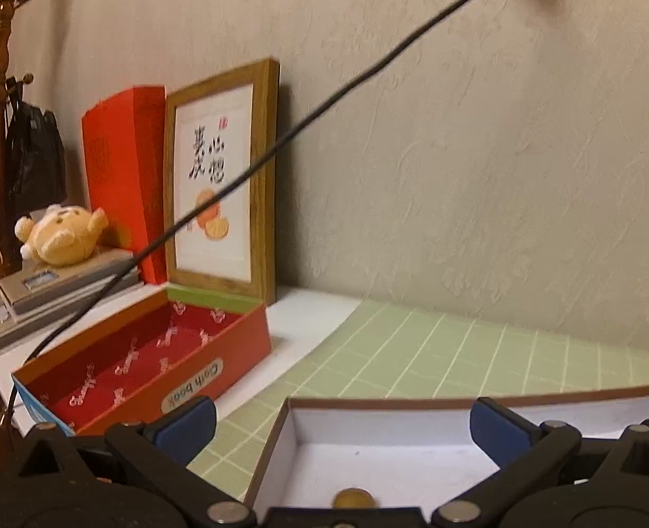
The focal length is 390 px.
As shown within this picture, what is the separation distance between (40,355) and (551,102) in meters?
0.61

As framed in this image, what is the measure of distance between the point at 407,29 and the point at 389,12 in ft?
0.12

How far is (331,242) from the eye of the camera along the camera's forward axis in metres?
0.57

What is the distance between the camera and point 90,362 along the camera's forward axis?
1.272 ft

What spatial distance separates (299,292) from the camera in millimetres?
588

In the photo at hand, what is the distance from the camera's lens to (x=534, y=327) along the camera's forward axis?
43.3 cm

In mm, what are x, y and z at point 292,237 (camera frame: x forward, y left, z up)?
(606, 50, 42)

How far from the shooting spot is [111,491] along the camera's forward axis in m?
0.06

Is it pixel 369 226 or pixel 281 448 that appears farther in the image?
pixel 369 226

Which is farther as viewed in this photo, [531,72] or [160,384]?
[531,72]

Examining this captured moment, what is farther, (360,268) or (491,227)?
(360,268)

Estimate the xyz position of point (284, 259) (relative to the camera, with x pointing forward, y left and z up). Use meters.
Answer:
(0.626, 0.064, 0.007)

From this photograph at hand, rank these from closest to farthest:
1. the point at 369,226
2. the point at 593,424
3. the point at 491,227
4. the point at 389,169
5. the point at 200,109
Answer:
the point at 593,424, the point at 491,227, the point at 389,169, the point at 369,226, the point at 200,109

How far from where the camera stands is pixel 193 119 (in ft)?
1.94

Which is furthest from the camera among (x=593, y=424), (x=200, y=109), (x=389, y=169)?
(x=200, y=109)

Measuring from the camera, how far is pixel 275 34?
1.682 feet

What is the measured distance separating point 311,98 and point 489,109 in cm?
24.2

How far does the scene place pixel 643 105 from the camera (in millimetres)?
290

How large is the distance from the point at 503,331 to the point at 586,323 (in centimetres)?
11.5

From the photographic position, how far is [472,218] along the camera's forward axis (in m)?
0.44

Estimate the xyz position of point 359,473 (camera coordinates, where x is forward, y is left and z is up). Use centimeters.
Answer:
(24.8, -2.3, -14.6)

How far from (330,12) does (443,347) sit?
1.483ft

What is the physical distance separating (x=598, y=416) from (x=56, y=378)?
1.715 feet
